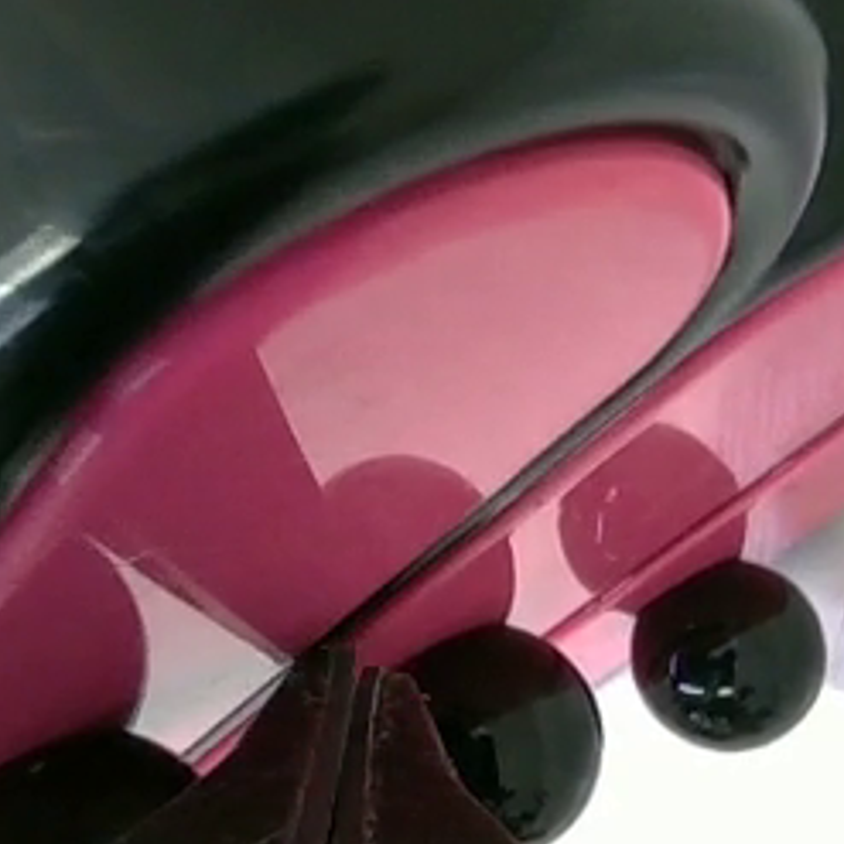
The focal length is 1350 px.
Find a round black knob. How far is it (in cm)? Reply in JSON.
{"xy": [732, 647], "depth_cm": 19.4}
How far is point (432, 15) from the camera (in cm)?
6.6
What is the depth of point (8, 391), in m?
0.070
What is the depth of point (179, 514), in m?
0.091
